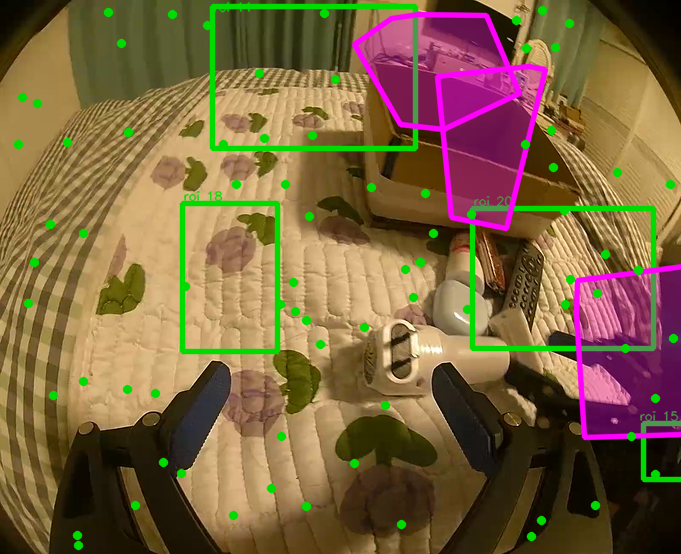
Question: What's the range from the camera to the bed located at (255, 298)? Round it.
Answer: 0.17 metres

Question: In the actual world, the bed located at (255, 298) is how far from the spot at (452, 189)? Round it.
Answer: 0.17 metres

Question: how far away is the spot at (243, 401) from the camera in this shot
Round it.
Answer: 0.14 metres

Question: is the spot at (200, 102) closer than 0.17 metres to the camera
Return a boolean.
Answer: False

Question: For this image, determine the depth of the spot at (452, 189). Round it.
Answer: 0.18 metres

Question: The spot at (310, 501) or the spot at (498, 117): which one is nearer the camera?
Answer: The spot at (310, 501)

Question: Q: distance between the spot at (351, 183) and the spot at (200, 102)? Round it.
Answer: 0.26 metres

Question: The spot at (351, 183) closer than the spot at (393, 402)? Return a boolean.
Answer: False

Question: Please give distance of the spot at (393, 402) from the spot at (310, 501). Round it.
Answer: 0.07 metres

